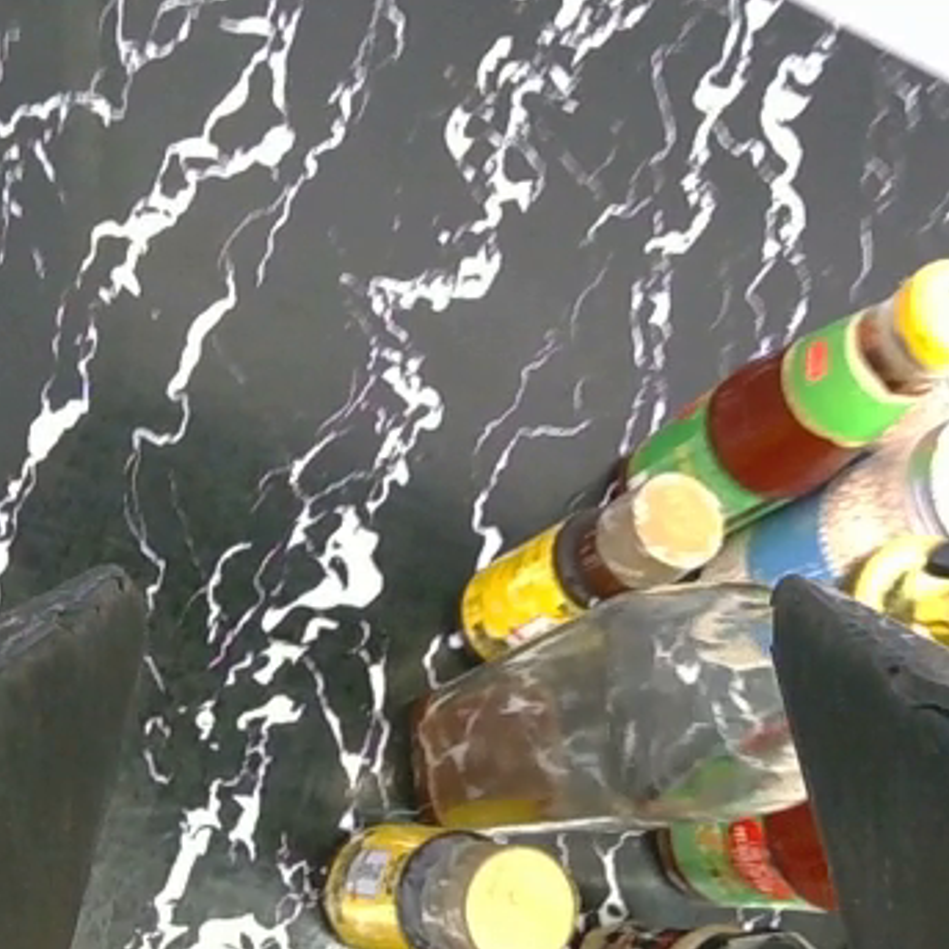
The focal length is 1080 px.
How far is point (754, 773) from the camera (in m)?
0.222
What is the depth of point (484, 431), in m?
0.462
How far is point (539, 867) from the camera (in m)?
0.258
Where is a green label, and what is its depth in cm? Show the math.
Location: (834, 390)
Opposite edges: (808, 336), (875, 441)
Apparent size = √((875 − 808)² + (441 − 336)²) = 125 px
True size ≈ 4.0 cm
Distance from the camera = focal length × true size / apparent size = 1080 × 4.0 / 125 = 34.6 cm
